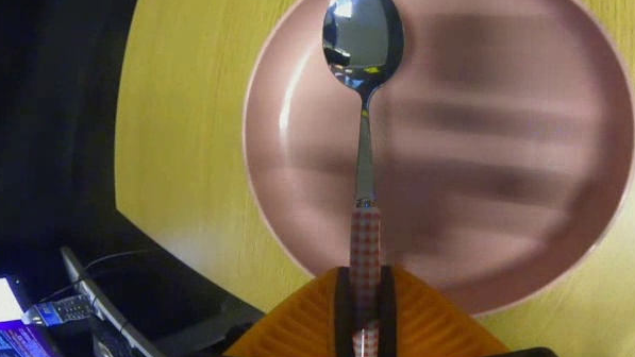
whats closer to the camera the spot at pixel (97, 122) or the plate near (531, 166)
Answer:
The plate near (531, 166).
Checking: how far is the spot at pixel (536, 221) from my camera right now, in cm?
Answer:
15.2cm.
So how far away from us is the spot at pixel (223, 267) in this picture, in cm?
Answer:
30.8cm.
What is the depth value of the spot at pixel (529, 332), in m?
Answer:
0.169m.
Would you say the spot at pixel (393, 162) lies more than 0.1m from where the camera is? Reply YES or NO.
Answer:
YES.
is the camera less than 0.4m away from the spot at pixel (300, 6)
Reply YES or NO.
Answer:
YES.
